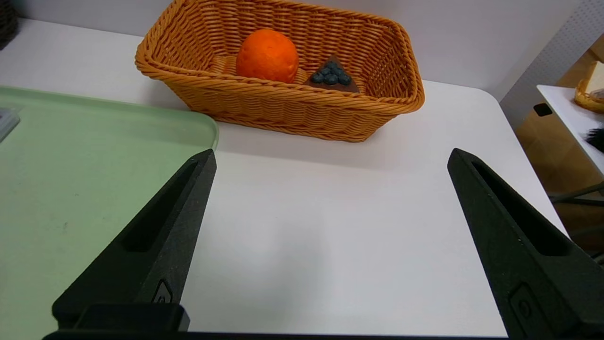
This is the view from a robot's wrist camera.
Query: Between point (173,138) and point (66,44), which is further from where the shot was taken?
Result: point (66,44)
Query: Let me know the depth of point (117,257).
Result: 75 mm
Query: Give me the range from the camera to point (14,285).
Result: 234 mm
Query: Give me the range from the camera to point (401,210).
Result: 333 mm
